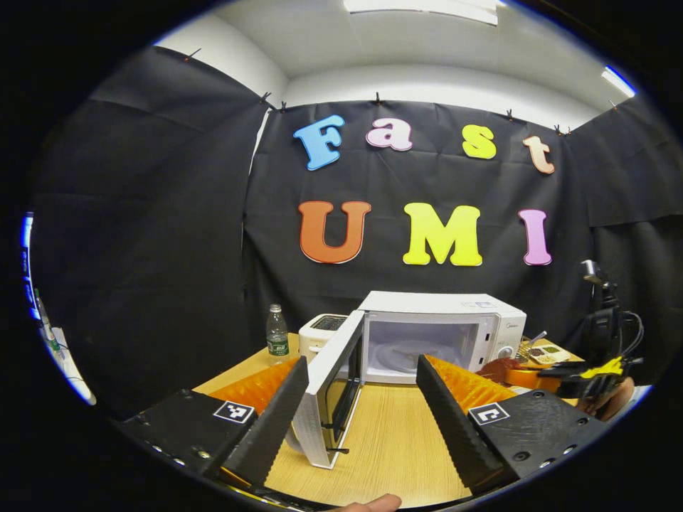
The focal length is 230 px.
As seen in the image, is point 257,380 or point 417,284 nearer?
point 257,380

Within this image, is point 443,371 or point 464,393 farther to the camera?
point 443,371

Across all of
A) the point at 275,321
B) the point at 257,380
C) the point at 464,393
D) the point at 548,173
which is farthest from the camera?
the point at 548,173

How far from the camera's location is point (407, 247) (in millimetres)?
894

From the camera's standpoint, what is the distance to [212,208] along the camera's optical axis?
75.6 centimetres

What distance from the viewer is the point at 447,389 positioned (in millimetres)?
88

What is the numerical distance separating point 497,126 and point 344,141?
84.3cm

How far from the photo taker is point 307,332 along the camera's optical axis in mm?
511

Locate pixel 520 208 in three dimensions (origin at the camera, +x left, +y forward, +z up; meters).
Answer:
(-0.805, 0.780, 0.258)

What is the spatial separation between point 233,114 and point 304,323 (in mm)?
1095

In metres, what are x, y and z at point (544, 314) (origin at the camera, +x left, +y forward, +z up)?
(-0.922, 0.701, -0.311)

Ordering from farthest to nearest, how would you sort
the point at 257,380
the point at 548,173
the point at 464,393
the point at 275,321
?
the point at 548,173 > the point at 275,321 > the point at 257,380 > the point at 464,393

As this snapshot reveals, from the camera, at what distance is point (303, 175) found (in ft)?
3.179

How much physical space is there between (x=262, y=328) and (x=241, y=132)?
0.992 meters

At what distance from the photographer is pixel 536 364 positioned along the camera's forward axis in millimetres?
440

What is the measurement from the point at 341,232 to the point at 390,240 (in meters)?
0.206

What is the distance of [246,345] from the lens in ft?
2.867

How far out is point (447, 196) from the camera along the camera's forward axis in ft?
2.877

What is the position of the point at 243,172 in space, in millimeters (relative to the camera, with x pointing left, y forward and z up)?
(432, 861, 405)

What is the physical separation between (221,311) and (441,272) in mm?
909

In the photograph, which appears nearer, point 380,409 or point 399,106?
point 380,409

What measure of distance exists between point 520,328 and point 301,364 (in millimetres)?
486

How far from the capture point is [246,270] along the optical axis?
2.972ft
